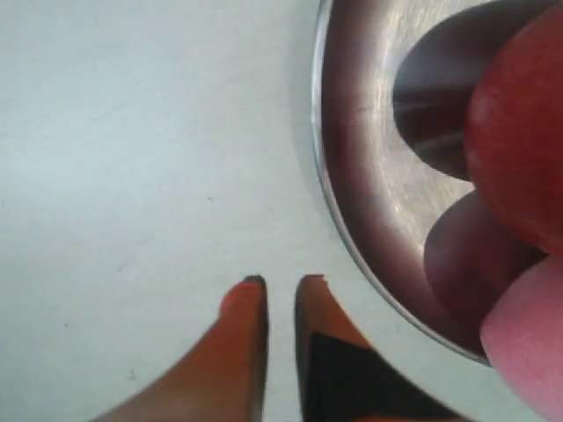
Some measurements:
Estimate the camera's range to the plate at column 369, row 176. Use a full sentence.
Seen from the camera, the plate at column 369, row 176 lies at a depth of 17.6 cm.
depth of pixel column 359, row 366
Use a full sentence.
Along the camera's viewing axis, pixel column 359, row 366 is 7.5 cm out.
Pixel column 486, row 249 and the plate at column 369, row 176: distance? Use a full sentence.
Going straight from pixel column 486, row 249 to the plate at column 369, row 176 covers 5.9 cm.
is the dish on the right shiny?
Yes, it's shiny enough to show reflections.
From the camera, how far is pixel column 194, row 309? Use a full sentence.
Pixel column 194, row 309 has a depth from the camera of 21.1 cm.
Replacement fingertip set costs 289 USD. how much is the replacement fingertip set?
289 USD
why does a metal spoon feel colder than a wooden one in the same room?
Metal conducts heat away from your hand faster than wood does.
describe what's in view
A shiny metal dish sits on a pale surface at the right, cut off by the frame edge. It holds rounded red and pinkish objects that look like fruit, with dark reflections in the metal. Two orange-red and dark gripper fingers show at the bottom.
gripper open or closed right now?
Slightly open, narrow gap
